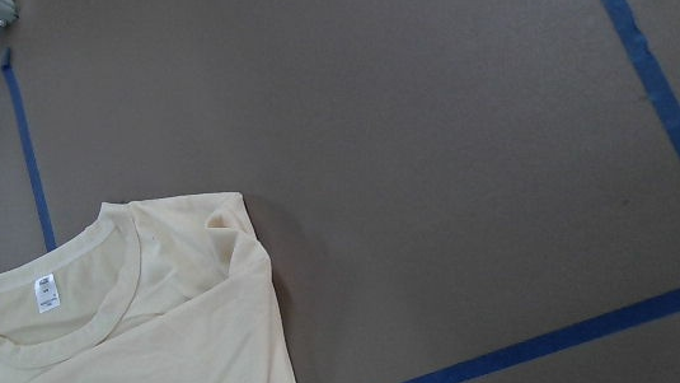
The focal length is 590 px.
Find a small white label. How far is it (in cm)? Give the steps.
Location: (45, 288)
Opposite edges: (42, 277), (50, 309)
Span in pixels = √((50 − 42)² + (309 − 277)²) = 33 px
True span ≈ 2.5 cm
Distance = focal length × true span ÷ span in pixels = 590 × 2.5 ÷ 33 = 44.7 cm
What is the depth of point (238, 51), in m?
0.39
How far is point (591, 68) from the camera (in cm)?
29.7
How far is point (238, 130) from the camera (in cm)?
38.3
